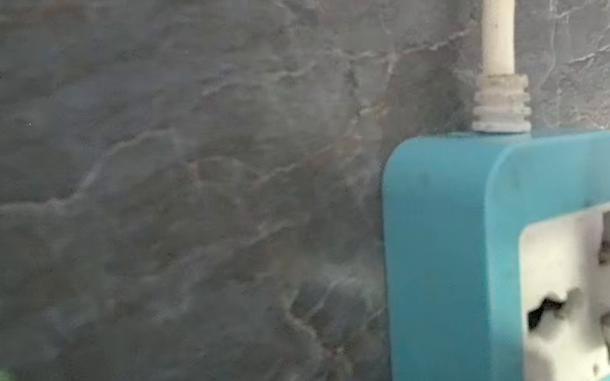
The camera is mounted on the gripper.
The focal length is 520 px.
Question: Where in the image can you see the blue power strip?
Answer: (438, 256)

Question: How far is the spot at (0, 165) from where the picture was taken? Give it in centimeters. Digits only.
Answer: 8.5

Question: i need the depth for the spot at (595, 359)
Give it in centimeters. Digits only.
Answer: 9.6

